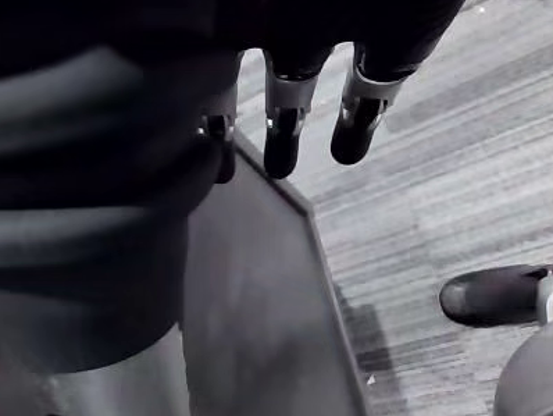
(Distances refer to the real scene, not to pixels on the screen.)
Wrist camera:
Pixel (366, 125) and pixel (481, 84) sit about 58.3 cm from each other.
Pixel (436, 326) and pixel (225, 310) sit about 45.9 cm from each other.
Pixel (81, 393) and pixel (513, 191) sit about 64.0 cm from each other.
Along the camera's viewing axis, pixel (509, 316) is 54.2 cm out.
